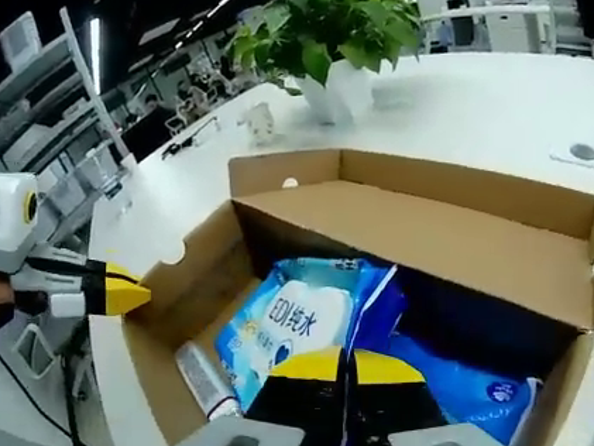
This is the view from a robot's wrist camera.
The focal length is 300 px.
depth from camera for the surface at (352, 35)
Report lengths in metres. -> Estimated at 0.43 m.
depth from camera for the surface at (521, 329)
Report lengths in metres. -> Estimated at 0.10 m.
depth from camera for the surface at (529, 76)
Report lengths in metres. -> Estimated at 0.44 m.
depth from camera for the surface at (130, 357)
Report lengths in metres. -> Estimated at 0.17 m.
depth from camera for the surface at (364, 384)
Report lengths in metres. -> Estimated at 0.08 m.
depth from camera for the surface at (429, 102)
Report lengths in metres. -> Estimated at 0.51 m.
